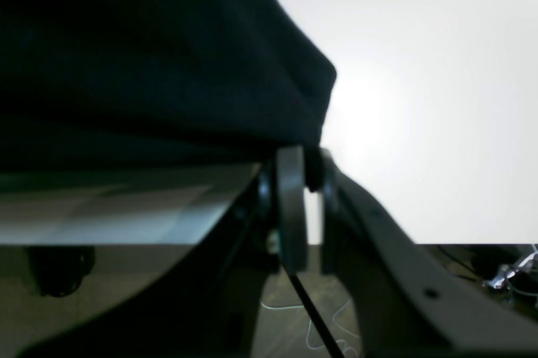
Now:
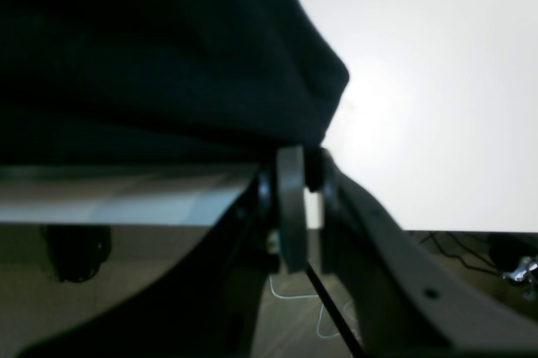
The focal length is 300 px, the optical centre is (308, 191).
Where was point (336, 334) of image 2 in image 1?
[323, 346]
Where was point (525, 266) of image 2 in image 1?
[503, 274]
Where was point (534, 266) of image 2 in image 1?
[512, 273]
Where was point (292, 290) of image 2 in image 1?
[280, 301]
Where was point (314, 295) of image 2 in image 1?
[302, 306]
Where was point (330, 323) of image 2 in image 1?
[316, 335]
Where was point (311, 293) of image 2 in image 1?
[299, 304]
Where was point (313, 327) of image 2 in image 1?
[302, 338]
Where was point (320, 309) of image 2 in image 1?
[309, 319]
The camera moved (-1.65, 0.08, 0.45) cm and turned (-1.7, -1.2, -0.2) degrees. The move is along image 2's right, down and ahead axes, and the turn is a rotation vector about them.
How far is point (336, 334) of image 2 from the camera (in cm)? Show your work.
Match in image 1: (323, 346)
Lens distortion: small
Corrected for the turn = (323, 346) rotated by (1.7, 1.2, 0.2) degrees = (329, 335)
Disparity in x = 329 - 336 = -7 px, too small to triangulate
Depth by eye ~ 103.5 cm
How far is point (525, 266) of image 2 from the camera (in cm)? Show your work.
Match in image 1: (503, 274)
Lens distortion: small
Corrected for the turn = (503, 274) rotated by (1.7, 1.2, 0.2) degrees = (510, 266)
Disparity in x = 510 - 525 = -15 px
Pixels from centre = 510 - 308 = 202 px
Depth = (focal length * move right - pixels from centre * move ahead) / disparity = (300 * (-1.65) - 202 * 0.45) / (-15) = (-495 - 90.9) / (-15) = -585.9 / (-15) = 39.1 cm
